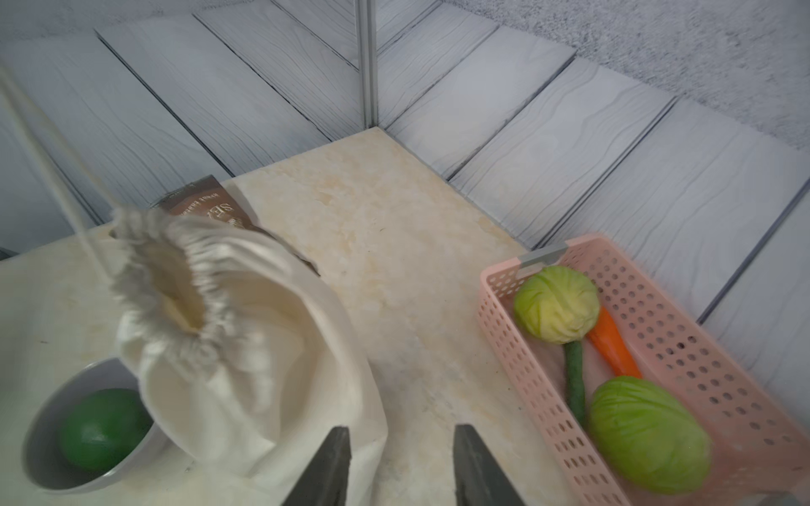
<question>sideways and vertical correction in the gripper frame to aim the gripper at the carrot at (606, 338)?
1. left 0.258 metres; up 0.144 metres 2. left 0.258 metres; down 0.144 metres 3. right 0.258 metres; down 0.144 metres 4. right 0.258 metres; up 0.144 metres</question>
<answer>3.</answer>
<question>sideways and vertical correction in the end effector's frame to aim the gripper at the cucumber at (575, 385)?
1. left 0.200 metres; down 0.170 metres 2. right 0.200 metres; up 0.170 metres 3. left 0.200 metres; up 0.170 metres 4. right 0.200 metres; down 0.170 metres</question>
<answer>4.</answer>
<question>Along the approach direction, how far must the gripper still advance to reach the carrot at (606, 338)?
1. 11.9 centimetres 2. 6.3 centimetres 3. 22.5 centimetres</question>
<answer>3.</answer>
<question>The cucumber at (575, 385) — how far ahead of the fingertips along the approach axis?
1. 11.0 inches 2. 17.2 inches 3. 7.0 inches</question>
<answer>3.</answer>
